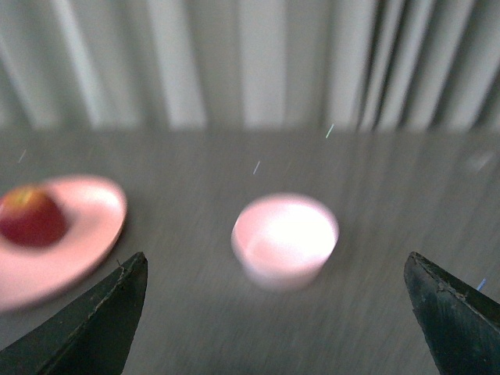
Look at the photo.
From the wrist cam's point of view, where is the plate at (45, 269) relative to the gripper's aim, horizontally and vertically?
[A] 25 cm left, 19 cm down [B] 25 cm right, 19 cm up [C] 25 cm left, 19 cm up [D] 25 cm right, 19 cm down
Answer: A
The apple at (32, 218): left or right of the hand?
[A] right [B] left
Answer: B
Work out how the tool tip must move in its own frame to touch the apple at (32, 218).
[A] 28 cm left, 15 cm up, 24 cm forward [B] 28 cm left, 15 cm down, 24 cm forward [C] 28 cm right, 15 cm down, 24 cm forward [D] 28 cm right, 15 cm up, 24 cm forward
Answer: B
